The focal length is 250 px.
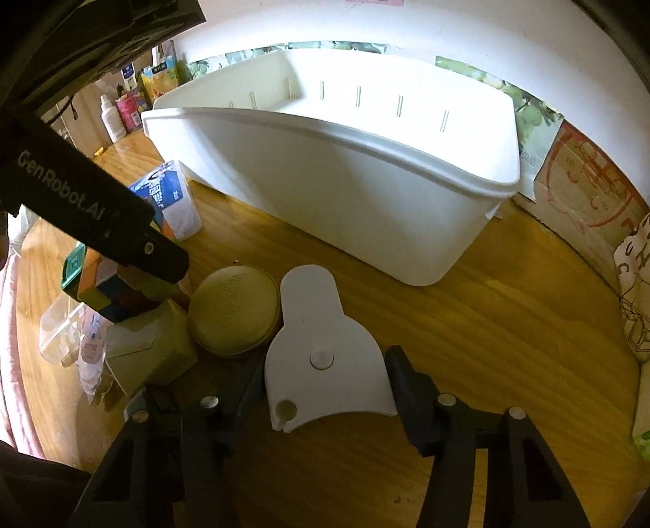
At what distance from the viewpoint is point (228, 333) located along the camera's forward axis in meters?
0.116

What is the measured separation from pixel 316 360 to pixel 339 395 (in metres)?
0.018

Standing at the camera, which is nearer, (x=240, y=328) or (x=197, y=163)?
(x=240, y=328)

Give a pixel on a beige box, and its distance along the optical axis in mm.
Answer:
[150,345], 102 mm

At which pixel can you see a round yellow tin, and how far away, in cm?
(235,312), 12.1 cm

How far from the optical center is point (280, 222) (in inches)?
6.72

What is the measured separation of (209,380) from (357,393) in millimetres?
80

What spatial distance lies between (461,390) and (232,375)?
113 millimetres

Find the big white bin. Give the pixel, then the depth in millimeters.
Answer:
[365,195], 100 millimeters

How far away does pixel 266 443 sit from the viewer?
0.103 m

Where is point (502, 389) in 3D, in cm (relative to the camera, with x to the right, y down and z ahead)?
(10.1, 6.0, 11.1)

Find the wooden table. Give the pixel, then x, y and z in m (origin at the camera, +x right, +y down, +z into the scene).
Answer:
(507,324), at (0.115, 0.024, 0.130)

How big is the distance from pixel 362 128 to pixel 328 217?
0.186 m

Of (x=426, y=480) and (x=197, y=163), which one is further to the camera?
(x=197, y=163)

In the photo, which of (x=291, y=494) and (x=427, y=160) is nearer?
(x=427, y=160)

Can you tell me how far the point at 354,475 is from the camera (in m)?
0.095

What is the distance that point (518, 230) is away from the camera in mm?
170

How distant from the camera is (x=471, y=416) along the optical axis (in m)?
0.063

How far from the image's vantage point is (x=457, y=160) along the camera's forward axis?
21.6cm

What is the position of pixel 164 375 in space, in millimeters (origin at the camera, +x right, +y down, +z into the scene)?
(-85, 46, 104)

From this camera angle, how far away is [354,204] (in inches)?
4.30
